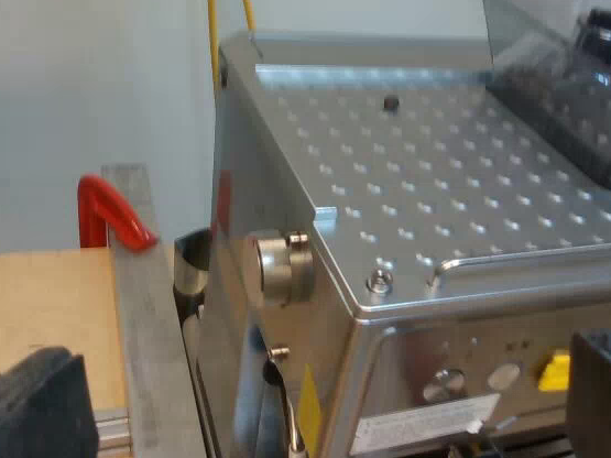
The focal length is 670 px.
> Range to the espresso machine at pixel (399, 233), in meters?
about 0.280 meters
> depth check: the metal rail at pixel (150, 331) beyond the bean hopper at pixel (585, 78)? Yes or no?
yes
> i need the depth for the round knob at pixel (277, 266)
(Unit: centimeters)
about 30.1 centimeters
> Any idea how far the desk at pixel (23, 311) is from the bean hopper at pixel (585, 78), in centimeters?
about 52.7 centimeters
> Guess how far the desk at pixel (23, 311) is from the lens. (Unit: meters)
about 0.638 meters
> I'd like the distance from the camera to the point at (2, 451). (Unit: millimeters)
about 92 millimeters
